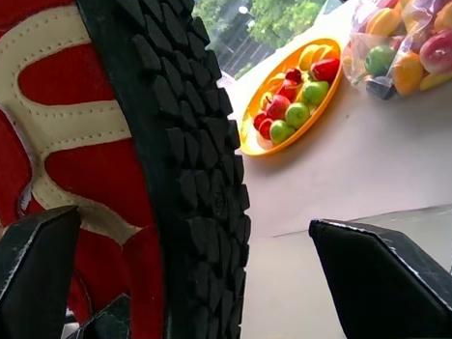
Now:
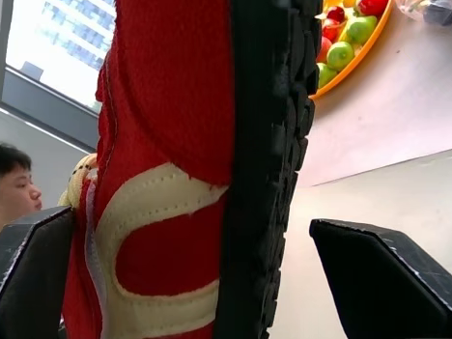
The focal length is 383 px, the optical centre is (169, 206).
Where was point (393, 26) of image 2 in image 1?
[342, 93]
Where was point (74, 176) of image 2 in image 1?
hidden
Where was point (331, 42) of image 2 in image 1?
[289, 102]
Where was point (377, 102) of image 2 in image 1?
[330, 161]
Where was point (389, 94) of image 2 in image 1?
[340, 154]
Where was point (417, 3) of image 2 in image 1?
[362, 76]
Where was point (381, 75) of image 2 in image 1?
[333, 136]
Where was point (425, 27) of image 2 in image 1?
[369, 98]
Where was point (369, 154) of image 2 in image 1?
[323, 210]
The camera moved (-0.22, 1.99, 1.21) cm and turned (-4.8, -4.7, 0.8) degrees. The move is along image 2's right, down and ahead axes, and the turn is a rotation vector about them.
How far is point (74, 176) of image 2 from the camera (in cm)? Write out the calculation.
Same point in image 1: hidden, so can't triangulate
Depth by eye ≈ 12.3 cm
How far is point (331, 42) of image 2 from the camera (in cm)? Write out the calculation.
Same point in image 1: (289, 102)
Lens distortion: small
Corrected for the turn = (289, 102) rotated by (4.8, 4.7, -0.8) degrees = (327, 61)
Parallax in y = 61 - 42 = 19 px
Pixels from centre = 61 - 206 = -145 px
Depth = (focal length · move down - pixels from centre · move ahead) / parallax = (383 · 1.99 - (-145) · 1.21) / 19 = (762.17 - (-175.45)) / 19 = 937.62 / 19 = 49.3 cm
